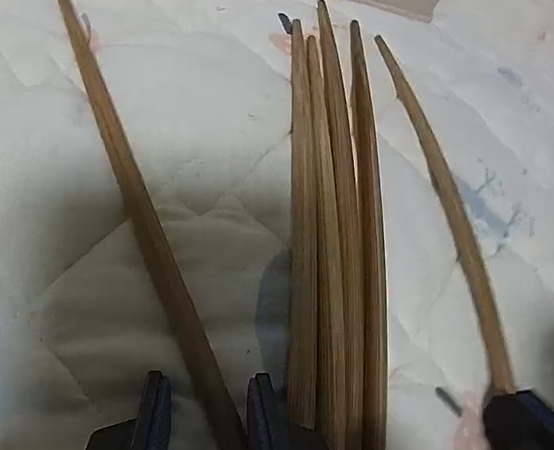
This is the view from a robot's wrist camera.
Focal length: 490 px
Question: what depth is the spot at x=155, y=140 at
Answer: approximately 16.1 centimeters

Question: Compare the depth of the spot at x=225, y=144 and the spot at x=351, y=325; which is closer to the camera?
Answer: the spot at x=351, y=325

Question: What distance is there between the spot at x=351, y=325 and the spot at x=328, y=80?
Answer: approximately 10.9 centimeters

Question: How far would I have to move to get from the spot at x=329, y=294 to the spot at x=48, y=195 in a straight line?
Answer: approximately 8.9 centimeters

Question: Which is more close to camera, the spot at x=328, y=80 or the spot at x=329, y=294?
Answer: the spot at x=329, y=294

